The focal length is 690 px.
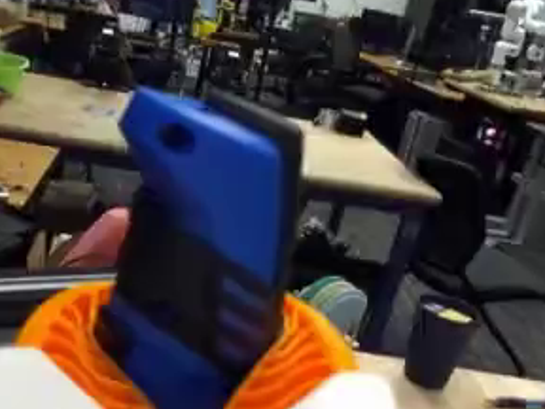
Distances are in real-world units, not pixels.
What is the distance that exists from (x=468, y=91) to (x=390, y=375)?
11.825 feet

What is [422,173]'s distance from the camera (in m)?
2.34

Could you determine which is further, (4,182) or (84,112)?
(84,112)

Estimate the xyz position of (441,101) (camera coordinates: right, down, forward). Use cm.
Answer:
(98.8, -60.9, 435.9)

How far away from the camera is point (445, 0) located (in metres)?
5.37

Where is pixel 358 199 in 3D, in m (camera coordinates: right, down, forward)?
(0.237, -0.011, 2.022)

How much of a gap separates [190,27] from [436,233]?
8.608ft

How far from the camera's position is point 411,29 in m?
5.43

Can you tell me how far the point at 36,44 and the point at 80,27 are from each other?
48.2 centimetres

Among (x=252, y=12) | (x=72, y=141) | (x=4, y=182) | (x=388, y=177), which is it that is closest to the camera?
(x=4, y=182)

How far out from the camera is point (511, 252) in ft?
12.05

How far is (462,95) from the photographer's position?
423.8cm

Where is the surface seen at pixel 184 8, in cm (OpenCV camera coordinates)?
(-54.2, -119.3, 425.3)

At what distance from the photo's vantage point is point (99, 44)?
280.6 cm

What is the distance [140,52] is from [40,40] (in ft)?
2.87

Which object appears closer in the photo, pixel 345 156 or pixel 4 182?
pixel 4 182

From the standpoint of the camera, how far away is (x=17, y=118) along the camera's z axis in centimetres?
197.4

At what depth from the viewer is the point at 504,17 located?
5113 mm

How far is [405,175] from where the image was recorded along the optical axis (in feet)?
7.38

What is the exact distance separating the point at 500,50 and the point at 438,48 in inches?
19.04

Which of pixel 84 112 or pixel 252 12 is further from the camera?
pixel 252 12

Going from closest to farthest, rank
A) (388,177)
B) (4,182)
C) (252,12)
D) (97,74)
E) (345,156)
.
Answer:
(4,182) → (388,177) → (345,156) → (97,74) → (252,12)

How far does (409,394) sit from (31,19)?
3.09 m
